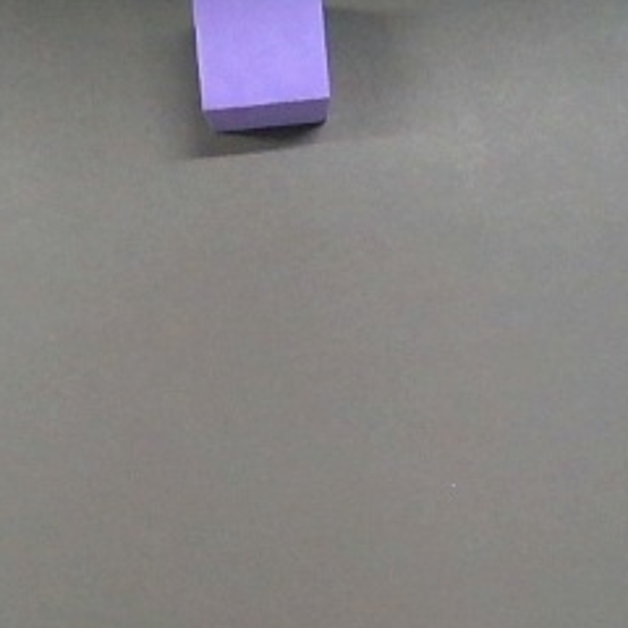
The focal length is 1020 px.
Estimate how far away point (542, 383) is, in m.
0.558
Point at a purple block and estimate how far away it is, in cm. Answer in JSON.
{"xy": [260, 40], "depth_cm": 48.6}
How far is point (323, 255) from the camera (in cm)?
55.0
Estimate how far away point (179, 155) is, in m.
0.543
